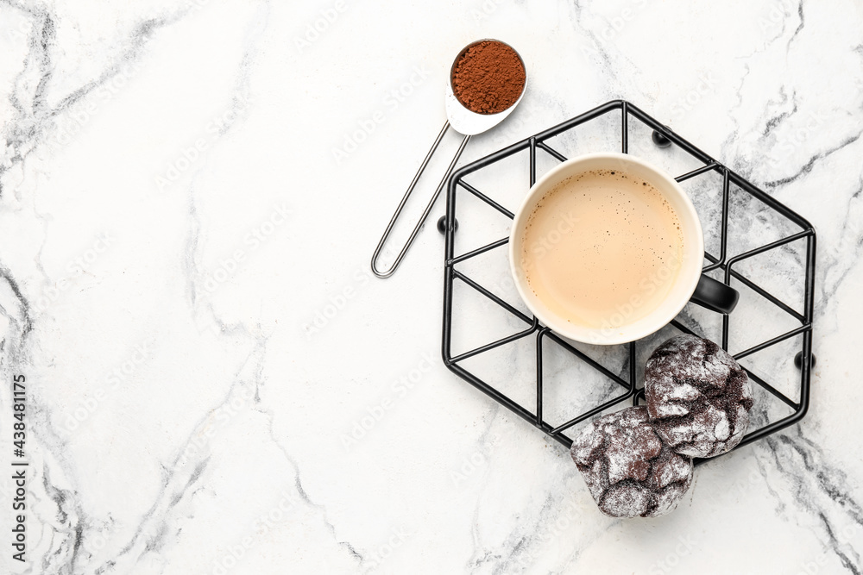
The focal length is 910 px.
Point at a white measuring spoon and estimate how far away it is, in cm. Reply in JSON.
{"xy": [458, 125], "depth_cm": 48.8}
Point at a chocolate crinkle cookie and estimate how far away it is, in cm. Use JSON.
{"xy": [697, 396], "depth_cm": 43.9}
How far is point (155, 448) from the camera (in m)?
0.508
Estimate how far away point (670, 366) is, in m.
0.449
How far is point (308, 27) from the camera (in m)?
0.499
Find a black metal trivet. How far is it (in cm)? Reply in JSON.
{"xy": [679, 322], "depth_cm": 48.8}
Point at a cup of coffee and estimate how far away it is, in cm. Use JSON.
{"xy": [609, 250], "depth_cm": 44.5}
